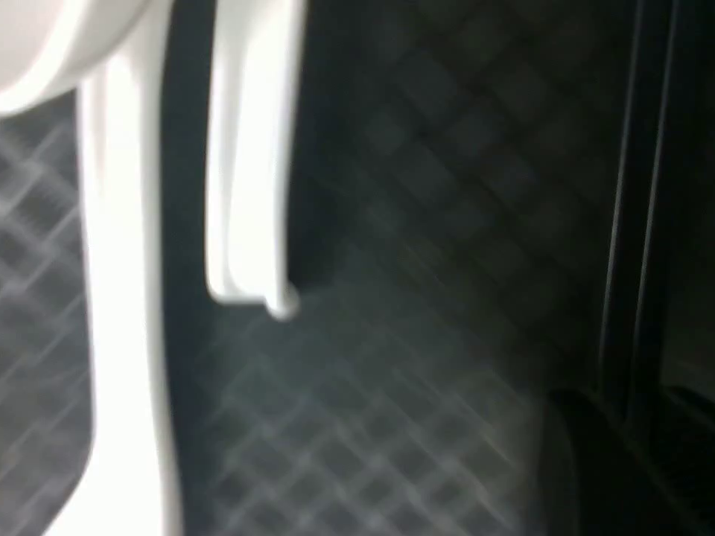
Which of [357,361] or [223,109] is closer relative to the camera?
[223,109]

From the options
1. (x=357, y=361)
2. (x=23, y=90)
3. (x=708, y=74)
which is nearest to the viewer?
(x=23, y=90)

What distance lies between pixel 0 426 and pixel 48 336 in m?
0.03

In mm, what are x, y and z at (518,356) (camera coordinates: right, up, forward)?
(31, -17, 129)

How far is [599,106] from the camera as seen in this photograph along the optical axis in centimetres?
11.3

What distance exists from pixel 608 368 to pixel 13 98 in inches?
4.22

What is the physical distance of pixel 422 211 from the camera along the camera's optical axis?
0.12 m

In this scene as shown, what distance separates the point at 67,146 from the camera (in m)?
0.12

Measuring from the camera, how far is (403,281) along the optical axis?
125 millimetres

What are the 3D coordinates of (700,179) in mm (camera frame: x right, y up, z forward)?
(58, 15, 116)

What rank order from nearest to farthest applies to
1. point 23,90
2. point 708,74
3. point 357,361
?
point 23,90, point 708,74, point 357,361

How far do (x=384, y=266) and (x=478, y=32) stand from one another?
4.3 centimetres

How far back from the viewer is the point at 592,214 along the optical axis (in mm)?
119

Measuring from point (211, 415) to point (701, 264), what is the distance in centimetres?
9.7

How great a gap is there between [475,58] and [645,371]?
65 millimetres

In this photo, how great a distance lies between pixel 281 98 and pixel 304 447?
0.07 meters

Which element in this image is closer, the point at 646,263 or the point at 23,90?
the point at 23,90

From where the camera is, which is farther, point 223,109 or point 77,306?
point 77,306

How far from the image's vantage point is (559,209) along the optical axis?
119mm

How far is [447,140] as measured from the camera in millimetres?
116

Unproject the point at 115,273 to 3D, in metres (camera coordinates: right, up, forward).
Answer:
(-0.040, -0.001, 0.111)

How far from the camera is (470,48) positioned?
0.363 ft

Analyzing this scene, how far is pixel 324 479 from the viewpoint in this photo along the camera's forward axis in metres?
0.14
